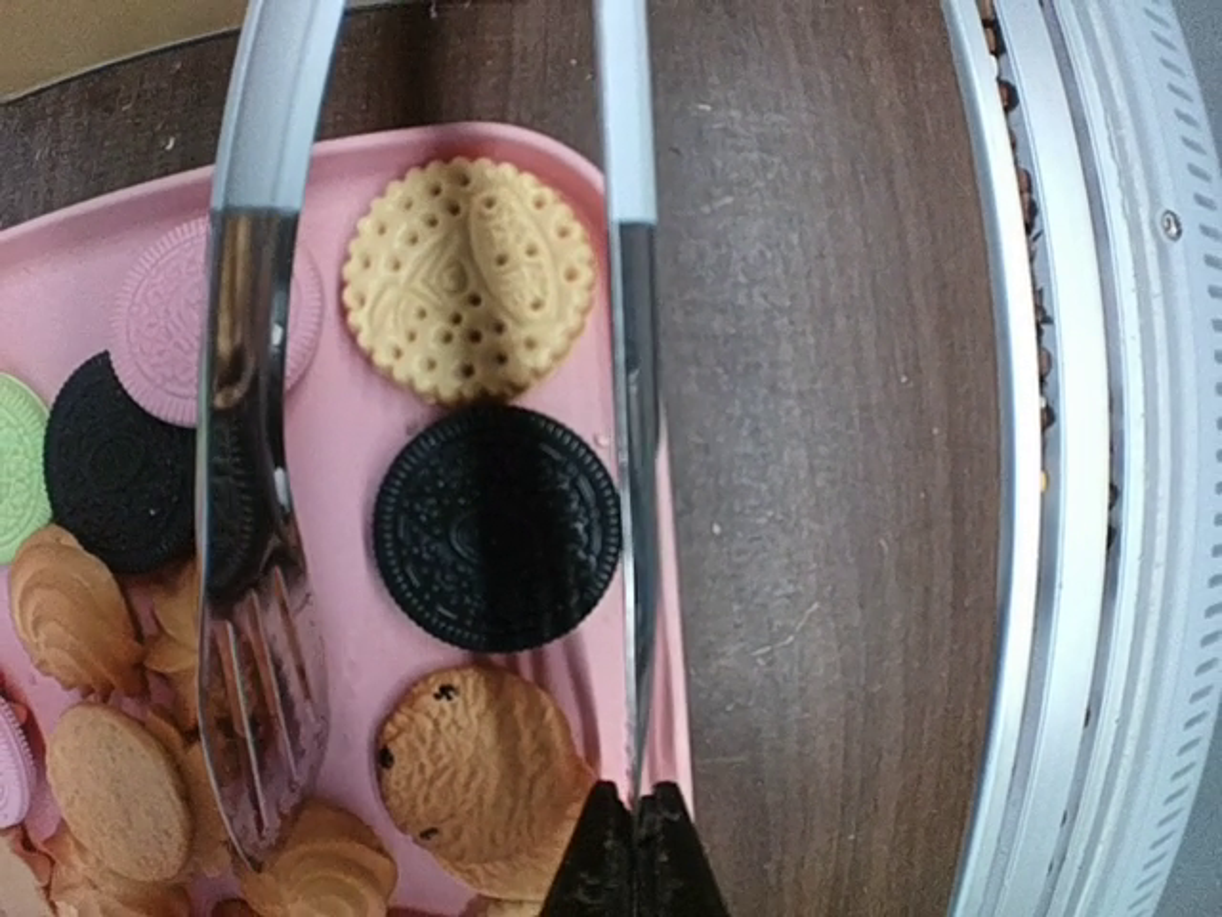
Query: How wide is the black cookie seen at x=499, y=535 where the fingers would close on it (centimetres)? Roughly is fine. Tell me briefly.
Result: I'd estimate 4 cm.
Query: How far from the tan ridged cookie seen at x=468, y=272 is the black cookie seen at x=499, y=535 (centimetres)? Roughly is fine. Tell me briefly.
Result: Looks like 5 cm.
